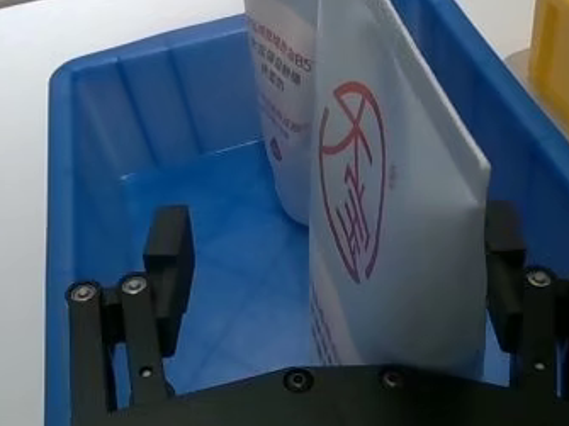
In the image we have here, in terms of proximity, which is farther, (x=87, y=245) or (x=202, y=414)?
(x=87, y=245)

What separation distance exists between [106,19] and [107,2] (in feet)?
0.063

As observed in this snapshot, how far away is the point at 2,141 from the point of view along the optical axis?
14.23 inches

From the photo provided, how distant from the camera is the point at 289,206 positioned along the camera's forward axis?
0.306m

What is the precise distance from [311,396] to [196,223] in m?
0.205

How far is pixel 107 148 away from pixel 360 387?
9.43 inches

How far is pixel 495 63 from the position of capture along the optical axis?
25.9cm

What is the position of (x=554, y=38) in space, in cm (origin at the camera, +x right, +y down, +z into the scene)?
(13.3, -8.6, 31.7)

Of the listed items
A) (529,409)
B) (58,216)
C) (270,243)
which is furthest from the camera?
(270,243)

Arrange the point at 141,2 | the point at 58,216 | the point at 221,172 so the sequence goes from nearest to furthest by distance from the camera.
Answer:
the point at 58,216 → the point at 221,172 → the point at 141,2

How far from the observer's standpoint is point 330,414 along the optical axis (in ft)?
0.393

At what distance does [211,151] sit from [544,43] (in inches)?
7.01

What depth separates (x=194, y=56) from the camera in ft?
1.030

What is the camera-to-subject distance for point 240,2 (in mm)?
418

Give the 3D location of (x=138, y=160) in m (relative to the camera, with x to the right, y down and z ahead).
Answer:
(-0.075, -0.027, 0.344)

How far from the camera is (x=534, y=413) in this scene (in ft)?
0.388

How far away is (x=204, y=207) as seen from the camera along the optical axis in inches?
12.88

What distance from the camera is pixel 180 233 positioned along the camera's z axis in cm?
17.1

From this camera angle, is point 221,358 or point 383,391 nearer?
point 383,391

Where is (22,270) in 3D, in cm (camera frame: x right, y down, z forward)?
(-12.0, 2.6, 31.4)

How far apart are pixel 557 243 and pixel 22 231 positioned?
241 millimetres

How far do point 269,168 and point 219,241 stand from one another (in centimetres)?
4.9

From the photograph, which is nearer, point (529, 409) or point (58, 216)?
point (529, 409)
